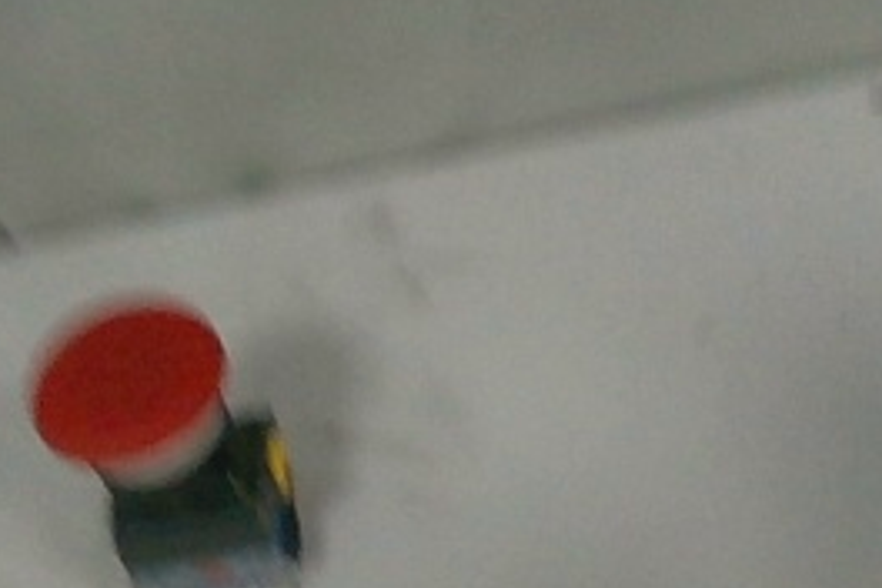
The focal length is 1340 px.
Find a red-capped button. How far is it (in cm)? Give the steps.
Position in the image: (131, 379)
Edge pixels: (38, 429), (217, 339)
Size in the image = √((217 - 38)² + (429 - 339)²) = 200 px
True size ≈ 3.5 cm
Distance from the camera = focal length · true size / size in the image = 1340 · 3.5 / 200 = 23.4 cm
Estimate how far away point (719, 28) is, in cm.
35.1
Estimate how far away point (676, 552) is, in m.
0.291
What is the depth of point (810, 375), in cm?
31.1
